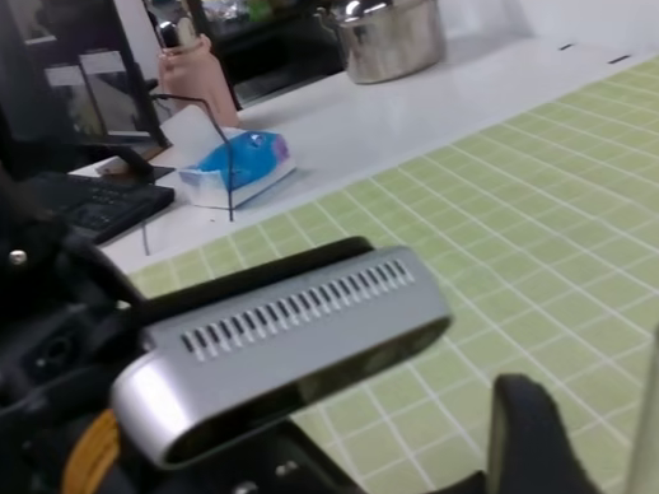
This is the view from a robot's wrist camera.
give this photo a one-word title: workbench
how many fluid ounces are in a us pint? 16 fluid ounces
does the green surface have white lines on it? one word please yes
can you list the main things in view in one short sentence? there's a silver camera-like device with a row of slots, a metal pot, a blue and white packet, a pinkish container, a black keyboard-like object and a green surface with a white grid.
Is the surface at (251, 26) in front of the surface at (144, 227), as seen from the camera? Yes or no? no
